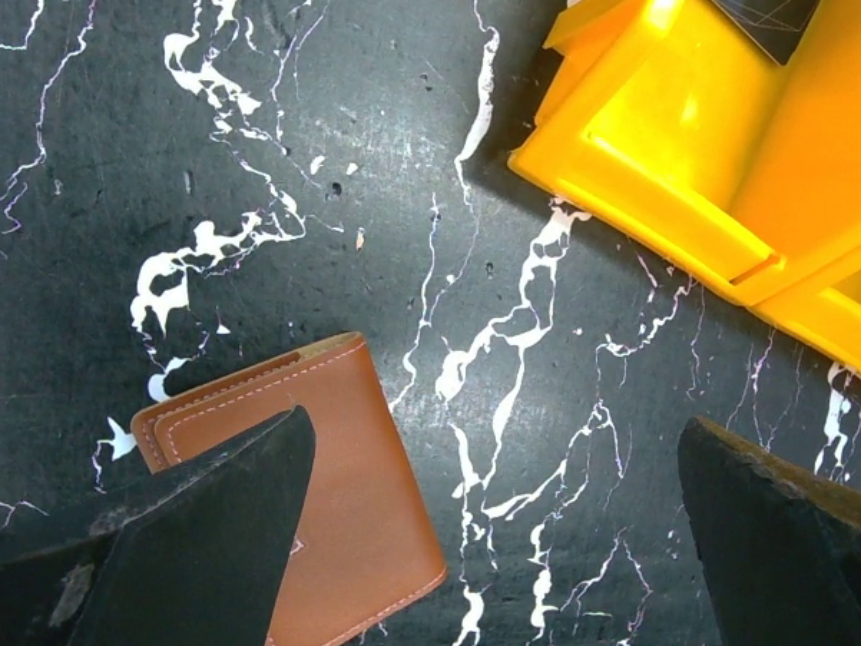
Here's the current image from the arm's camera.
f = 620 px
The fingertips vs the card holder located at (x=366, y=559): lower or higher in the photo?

The fingertips are higher in the photo.

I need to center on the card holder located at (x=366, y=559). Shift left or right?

Going by the photo, left.

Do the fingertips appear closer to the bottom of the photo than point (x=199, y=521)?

No.

